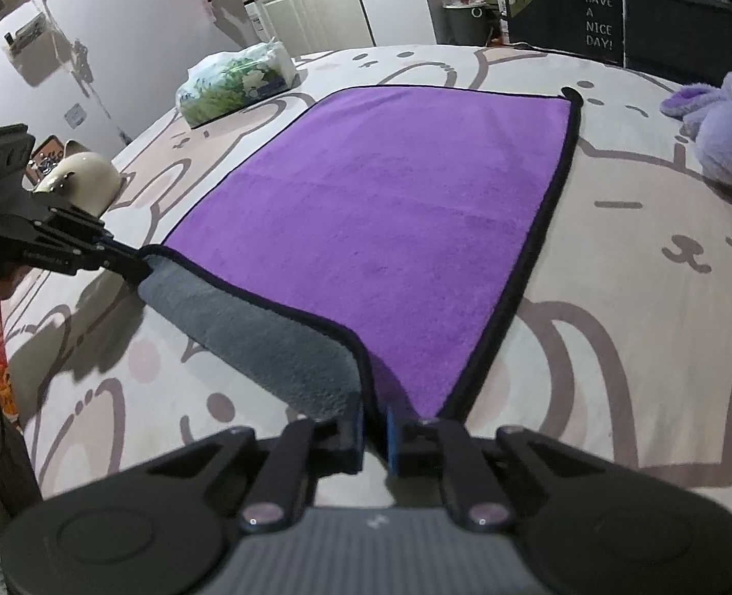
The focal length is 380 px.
> Compared to the spot at pixel (x=696, y=315), how much farther from the lens is the spot at pixel (x=579, y=127)?
11.7 centimetres behind.
> Relative to the spot at pixel (x=397, y=101), how far back does the spot at pixel (x=113, y=179) sit?
Estimated 10.6 centimetres.
> Is the spot at pixel (x=157, y=347) more distant from the camera than 10 centimetres? (Y/N)
Y.
> Depth estimate for the spot at pixel (x=569, y=269), please.
Somewhere near 18.8 centimetres.
